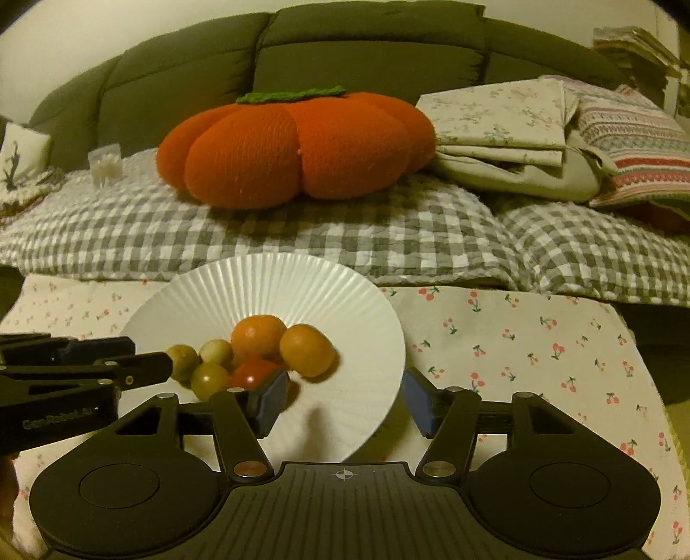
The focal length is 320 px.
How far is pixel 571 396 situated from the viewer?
7.70 inches

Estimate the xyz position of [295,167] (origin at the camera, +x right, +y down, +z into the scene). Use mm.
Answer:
(-47, -120, 279)

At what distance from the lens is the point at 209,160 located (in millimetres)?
271

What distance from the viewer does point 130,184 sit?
42.3 centimetres

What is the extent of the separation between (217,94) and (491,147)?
2.245ft

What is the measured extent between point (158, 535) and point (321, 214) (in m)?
0.320

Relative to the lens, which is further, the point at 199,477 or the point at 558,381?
the point at 558,381

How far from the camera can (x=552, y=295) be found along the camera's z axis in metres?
0.265

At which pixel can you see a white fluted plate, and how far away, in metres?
[276,280], 0.270 metres

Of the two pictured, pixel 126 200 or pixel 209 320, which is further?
pixel 126 200

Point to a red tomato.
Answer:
(255,373)

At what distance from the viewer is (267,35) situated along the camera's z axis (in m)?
0.633

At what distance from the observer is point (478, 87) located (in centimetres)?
47.8

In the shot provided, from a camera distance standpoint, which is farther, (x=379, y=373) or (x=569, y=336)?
(x=569, y=336)

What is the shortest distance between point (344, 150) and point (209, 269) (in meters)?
0.164

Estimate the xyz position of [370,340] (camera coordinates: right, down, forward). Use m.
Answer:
(0.016, 0.029, 0.215)

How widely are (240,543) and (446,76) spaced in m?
0.821

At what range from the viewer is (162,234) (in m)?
0.317

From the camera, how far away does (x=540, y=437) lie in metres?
0.061
